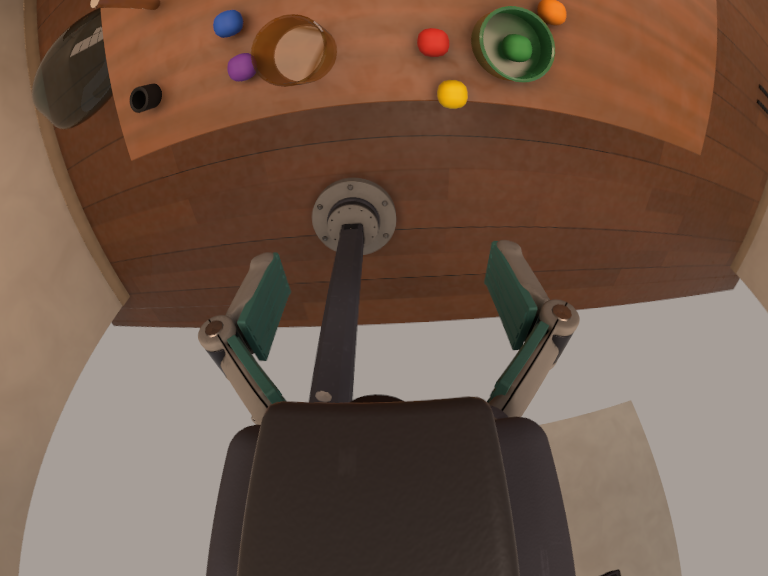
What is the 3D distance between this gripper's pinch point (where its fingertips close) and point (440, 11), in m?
0.30

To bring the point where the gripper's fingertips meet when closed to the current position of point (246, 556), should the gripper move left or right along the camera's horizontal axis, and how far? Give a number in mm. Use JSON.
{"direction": "left", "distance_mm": 16}

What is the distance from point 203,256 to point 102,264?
0.86m

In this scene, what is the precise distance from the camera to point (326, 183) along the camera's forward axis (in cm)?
115.6

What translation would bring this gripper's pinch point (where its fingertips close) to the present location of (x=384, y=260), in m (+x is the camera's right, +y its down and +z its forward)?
(0.002, -0.122, 1.283)

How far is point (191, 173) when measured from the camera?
107.4cm

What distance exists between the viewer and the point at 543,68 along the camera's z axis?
0.756 ft

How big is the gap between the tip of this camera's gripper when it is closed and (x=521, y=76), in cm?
30.9

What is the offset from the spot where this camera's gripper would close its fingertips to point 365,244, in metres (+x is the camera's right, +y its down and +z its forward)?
(-0.078, -0.172, 1.093)

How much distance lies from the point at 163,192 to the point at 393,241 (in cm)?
117.3

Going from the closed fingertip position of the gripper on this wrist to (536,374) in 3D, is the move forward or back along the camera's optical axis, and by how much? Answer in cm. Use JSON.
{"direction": "back", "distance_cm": 5.5}

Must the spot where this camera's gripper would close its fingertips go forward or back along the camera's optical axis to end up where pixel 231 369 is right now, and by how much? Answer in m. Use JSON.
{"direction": "back", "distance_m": 0.048}

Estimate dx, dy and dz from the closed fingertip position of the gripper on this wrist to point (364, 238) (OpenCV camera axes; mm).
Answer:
(-79, -188, 1040)

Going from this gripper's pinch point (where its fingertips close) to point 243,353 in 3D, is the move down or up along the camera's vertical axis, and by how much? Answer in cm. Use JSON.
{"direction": "down", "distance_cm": 3.1}

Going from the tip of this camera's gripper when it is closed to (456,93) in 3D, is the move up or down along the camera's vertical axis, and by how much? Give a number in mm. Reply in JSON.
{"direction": "up", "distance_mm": 194}

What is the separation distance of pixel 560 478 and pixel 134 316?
4.42 metres

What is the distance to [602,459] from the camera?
2.46 meters

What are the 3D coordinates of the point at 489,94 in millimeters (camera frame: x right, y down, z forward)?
(123, -226, 280)

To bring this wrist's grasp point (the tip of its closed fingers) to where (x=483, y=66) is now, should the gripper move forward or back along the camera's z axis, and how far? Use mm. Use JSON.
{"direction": "forward", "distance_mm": 116}

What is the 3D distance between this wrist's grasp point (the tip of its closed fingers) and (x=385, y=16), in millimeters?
293
